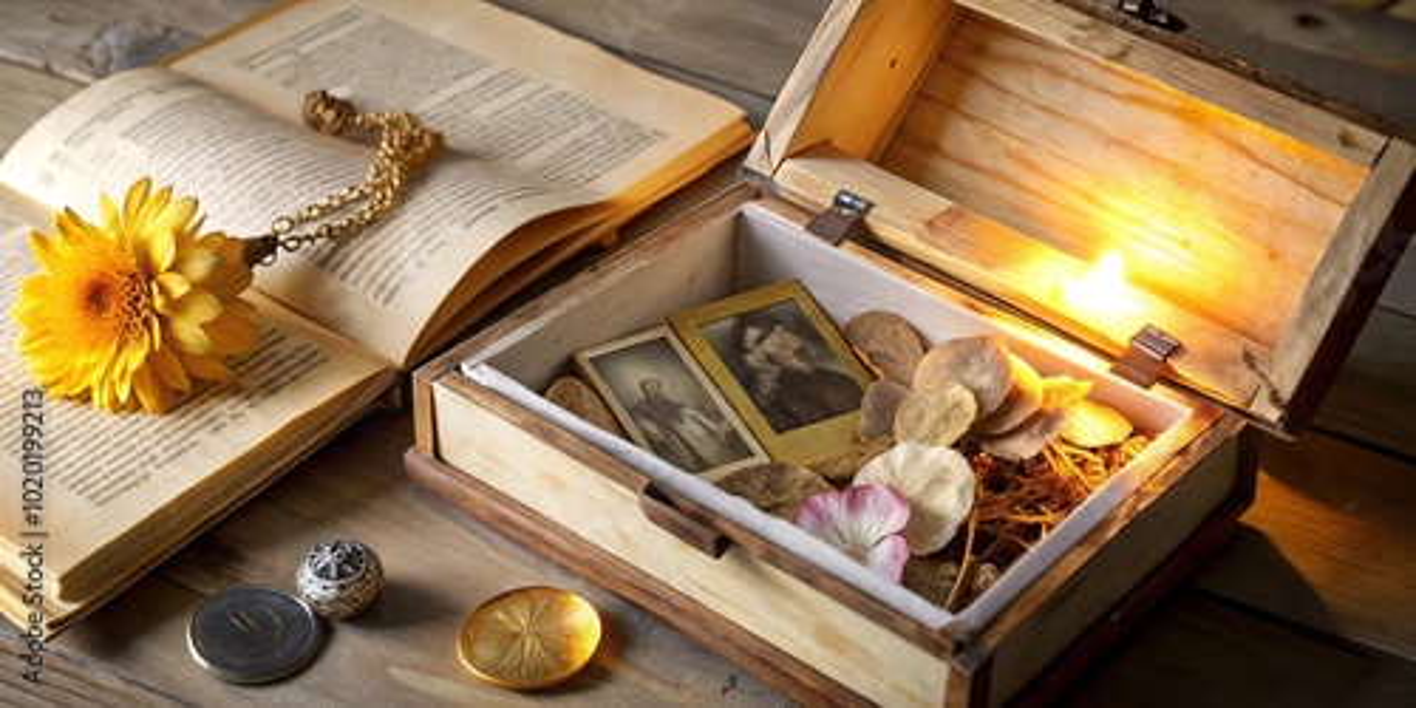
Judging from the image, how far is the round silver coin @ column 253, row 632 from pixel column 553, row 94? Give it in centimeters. 29.0 cm
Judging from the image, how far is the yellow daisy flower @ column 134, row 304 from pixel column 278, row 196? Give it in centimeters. 10.0 cm
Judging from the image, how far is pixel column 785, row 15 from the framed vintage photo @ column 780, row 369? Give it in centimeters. 26.0 cm
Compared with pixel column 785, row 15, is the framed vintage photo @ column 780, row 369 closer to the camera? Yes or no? yes
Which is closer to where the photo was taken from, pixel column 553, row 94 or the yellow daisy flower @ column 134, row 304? the yellow daisy flower @ column 134, row 304
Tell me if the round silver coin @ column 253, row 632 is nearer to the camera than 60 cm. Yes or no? no
